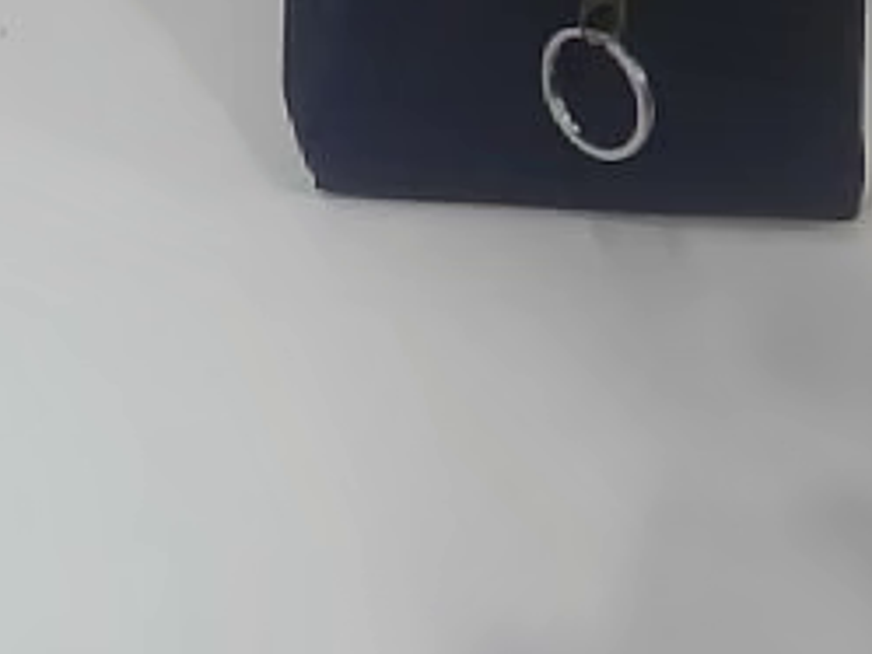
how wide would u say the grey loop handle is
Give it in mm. I'd say 24 mm.
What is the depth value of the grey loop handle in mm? The grey loop handle sits about 381 mm away.
